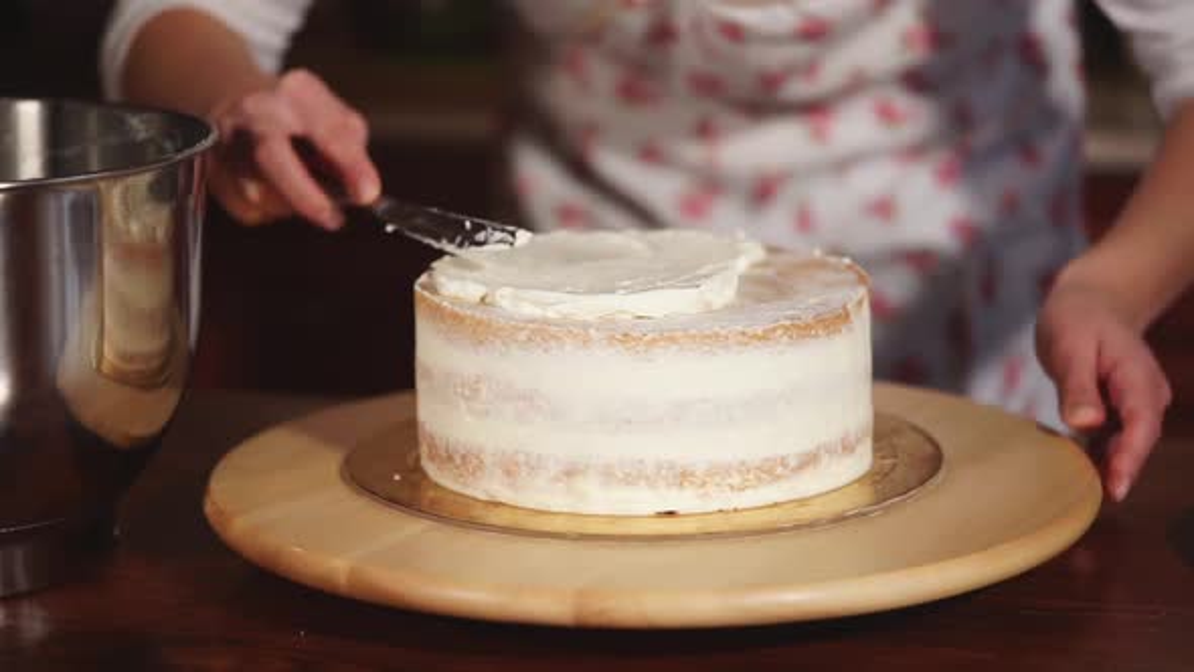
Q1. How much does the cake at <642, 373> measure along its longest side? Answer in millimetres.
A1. 201 mm

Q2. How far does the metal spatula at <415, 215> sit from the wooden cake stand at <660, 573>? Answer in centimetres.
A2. 29.6 cm

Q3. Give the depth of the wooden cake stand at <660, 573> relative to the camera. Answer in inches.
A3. 42.0 in

